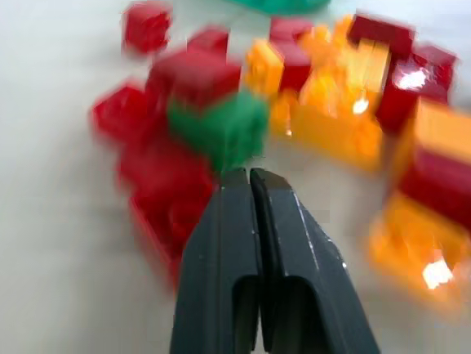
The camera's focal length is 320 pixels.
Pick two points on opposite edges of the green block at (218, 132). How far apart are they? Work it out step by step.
True size ~ 4.0 cm
Endpoints: (181, 136), (267, 127)
Size in the image = sqrt((267 - 181)**2 + (136 - 127)**2) = 86 px
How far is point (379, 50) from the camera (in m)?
0.21
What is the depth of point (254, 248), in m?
0.06
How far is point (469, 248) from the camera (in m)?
0.11
